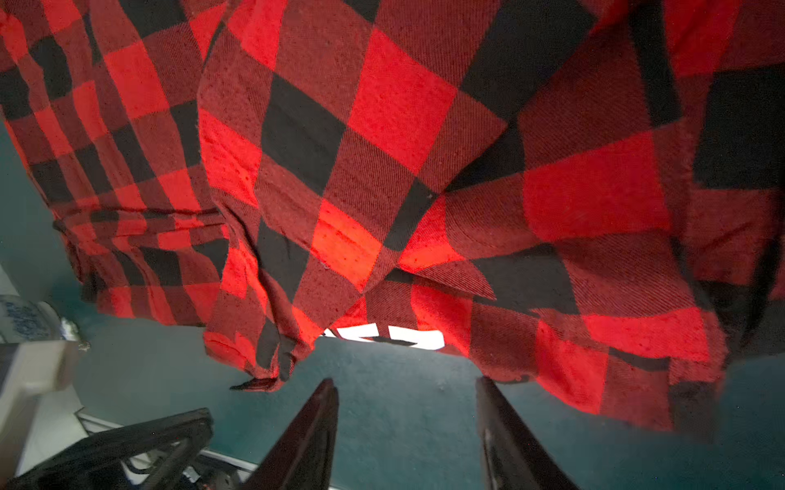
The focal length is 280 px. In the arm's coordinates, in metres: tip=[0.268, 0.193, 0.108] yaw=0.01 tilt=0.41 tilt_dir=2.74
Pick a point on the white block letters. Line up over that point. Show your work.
White block letters: at (420, 337)
Spot straight below the gripper: (441, 291)
Gap right in the image: about -0.010 m
Gap up in the image: about -0.029 m
Image right, in the arm's axes = (cos(yaw), sin(yaw)) = (cos(0.01), sin(0.01)) = (1.000, 0.010)
Image up, in the arm's axes = (-sin(yaw), cos(yaw)) = (-0.010, 1.000)
Move = gap right * image right + gap up * image up = -0.010 * (1.000, 0.010) + (-0.029) * (-0.010, 1.000) = (-0.010, -0.029) m
Target = tip + move = (0.268, 0.193) + (-0.010, -0.029) = (0.258, 0.164) m
Distance to move = sqrt((-0.010)^2 + (-0.029)^2) = 0.031 m
Already lined up (within 0.02 m)? 0.031 >= 0.02, so no
